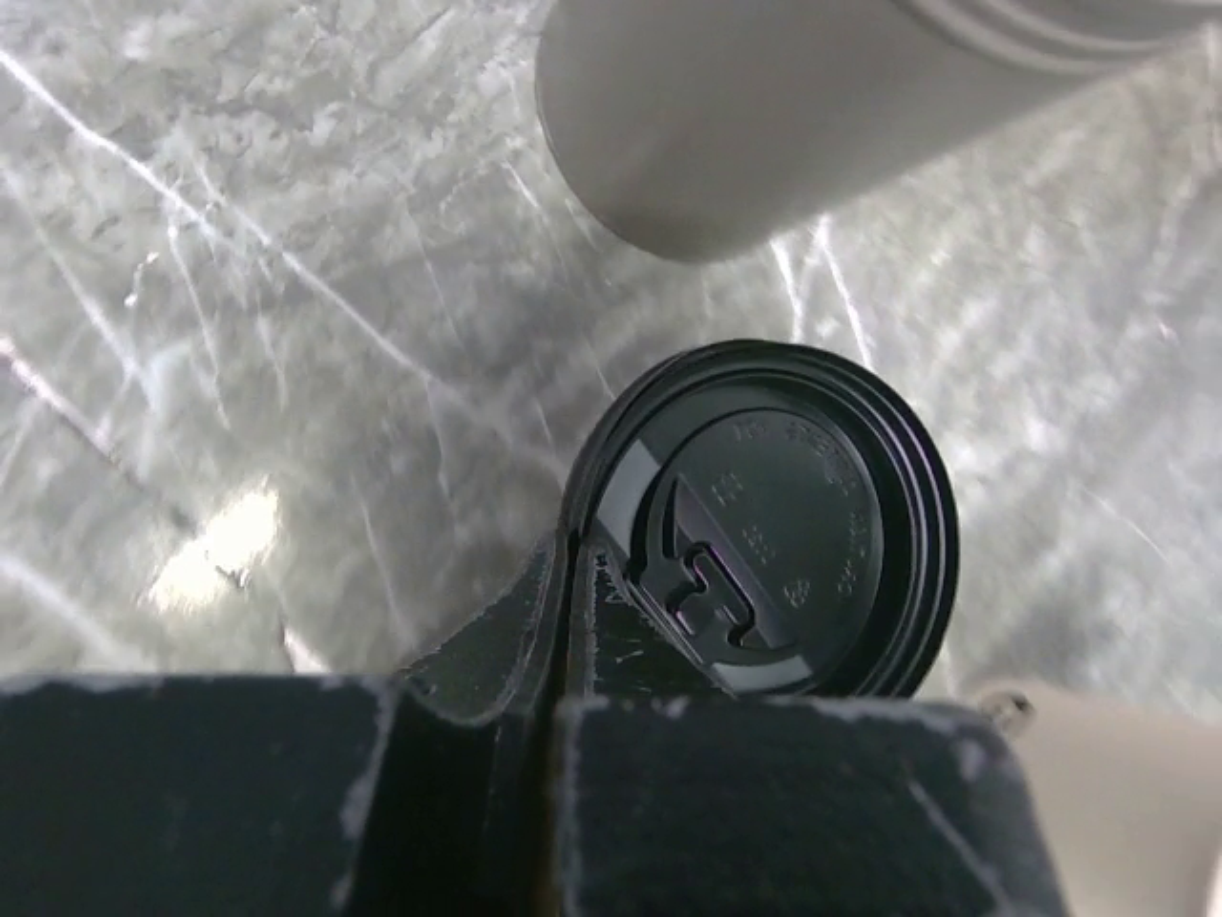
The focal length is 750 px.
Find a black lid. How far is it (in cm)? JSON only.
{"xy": [760, 488], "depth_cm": 16.4}
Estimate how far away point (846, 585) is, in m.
0.167
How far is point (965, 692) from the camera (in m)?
0.292
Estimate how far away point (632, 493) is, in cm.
15.9
